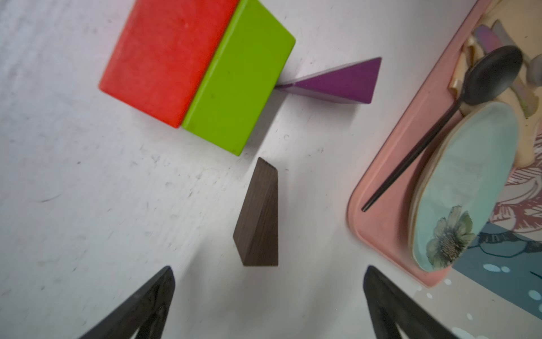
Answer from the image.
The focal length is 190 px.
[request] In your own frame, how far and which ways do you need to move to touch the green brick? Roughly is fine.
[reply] left 2 centimeters / up 8 centimeters / forward 3 centimeters
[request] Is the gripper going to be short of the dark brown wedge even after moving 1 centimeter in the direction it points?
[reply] yes
